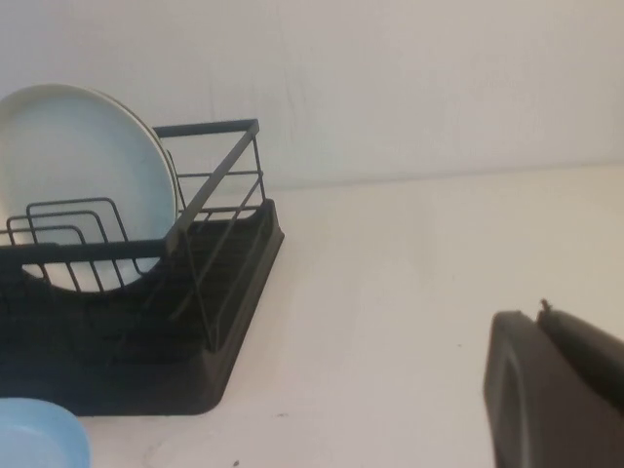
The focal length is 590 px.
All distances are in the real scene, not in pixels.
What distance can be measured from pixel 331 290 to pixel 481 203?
24.0 centimetres

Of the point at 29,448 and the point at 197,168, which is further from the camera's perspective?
the point at 197,168

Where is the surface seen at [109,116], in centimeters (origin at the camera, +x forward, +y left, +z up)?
(47.1, 15.4, 9.9)

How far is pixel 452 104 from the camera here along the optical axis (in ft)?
2.31

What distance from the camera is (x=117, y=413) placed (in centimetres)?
41.1

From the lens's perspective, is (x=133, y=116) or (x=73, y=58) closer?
(x=133, y=116)

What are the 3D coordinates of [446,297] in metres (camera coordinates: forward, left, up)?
(0.497, -0.119, -0.048)

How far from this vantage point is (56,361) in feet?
1.38

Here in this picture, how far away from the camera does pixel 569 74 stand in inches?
26.57

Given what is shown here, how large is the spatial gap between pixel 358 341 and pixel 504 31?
41.4 centimetres

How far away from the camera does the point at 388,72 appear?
69.2cm

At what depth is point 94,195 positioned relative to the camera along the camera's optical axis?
496 millimetres

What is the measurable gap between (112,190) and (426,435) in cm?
31.2

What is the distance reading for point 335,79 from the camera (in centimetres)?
70.1

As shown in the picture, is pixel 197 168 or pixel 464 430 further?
pixel 197 168

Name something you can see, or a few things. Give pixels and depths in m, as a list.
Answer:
- rack [225,323]: 0.451 m

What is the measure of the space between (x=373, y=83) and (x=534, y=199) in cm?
22.7

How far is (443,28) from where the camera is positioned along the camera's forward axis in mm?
664
